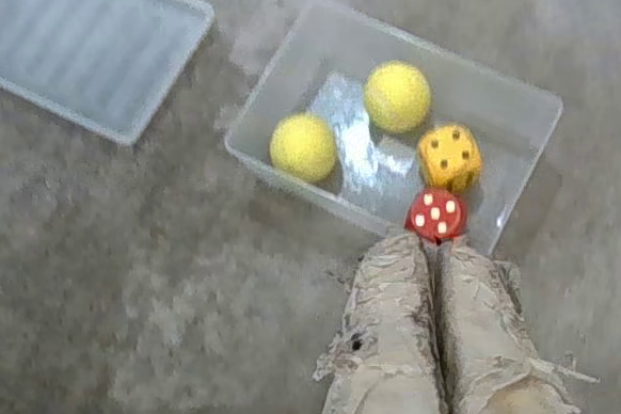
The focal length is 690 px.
Operator: I'm about to grab the yellow die seen at (450,157). How wide is it?
Robot: Roughly 5.5cm.
Operator: Find the distance between the red die seen at (436,219) and the camera.
Robot: Roughly 62.0cm.
